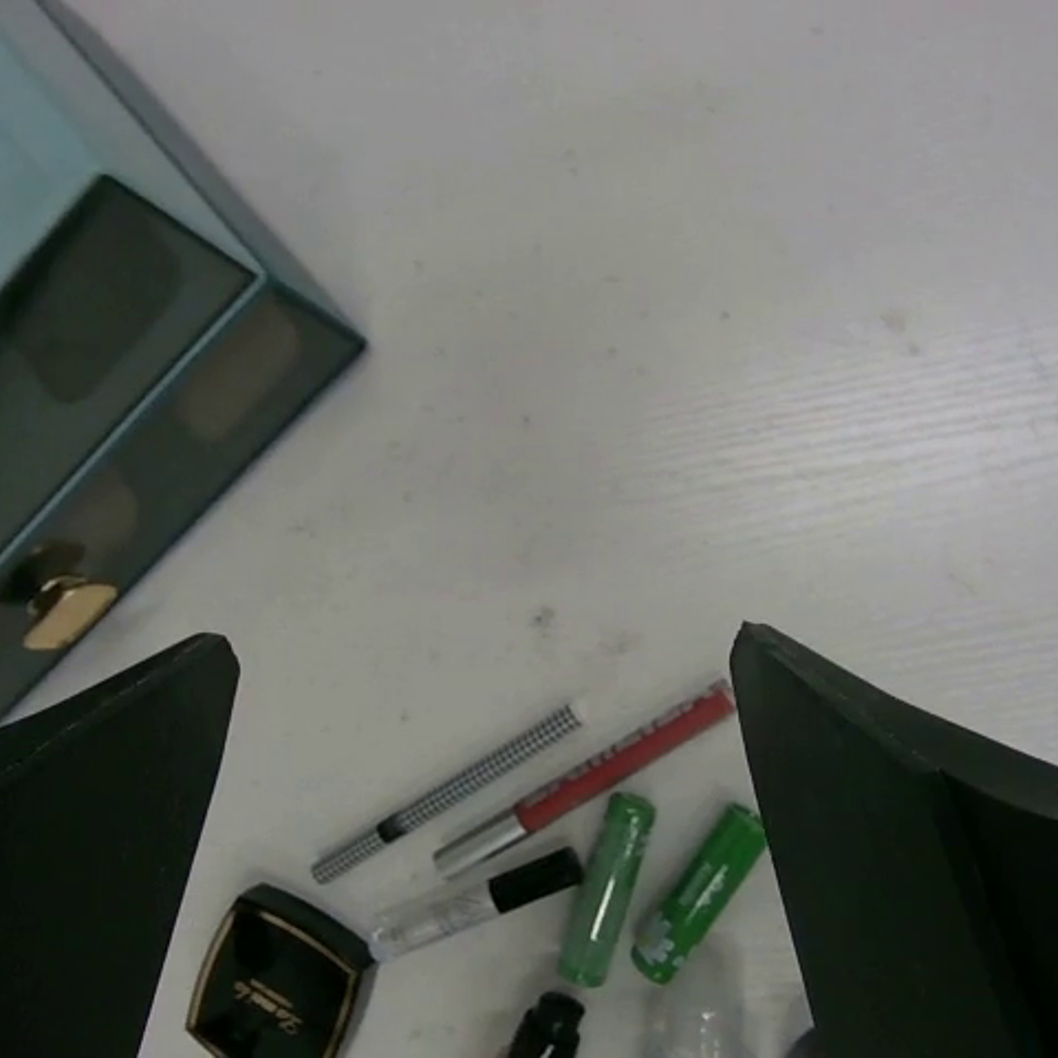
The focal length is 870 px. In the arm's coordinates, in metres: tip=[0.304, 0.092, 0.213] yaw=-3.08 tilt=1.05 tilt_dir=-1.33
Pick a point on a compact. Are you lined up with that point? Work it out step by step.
Compact: at (283, 986)
Going straight down, the gripper lands at: (649, 655)
Error right in the image: about -0.147 m
Error up in the image: about -0.128 m
Image right, in the arm's axes = (cos(yaw), sin(yaw)) = (cos(-3.08), sin(-3.08)) = (-0.998, -0.062)
Image up, in the arm's axes = (-sin(yaw), cos(yaw)) = (0.062, -0.998)
Move = error right * image right + error up * image up = -0.147 * (-0.998, -0.062) + (-0.128) * (0.062, -0.998) = (0.139, 0.137) m
Target = tip + move = (0.304, 0.092) + (0.139, 0.137) = (0.443, 0.229) m
Length of the move = sqrt(0.139^2 + 0.137^2) = 0.195 m
Lined up (within 0.02 m)? 0.195 >= 0.02, so no
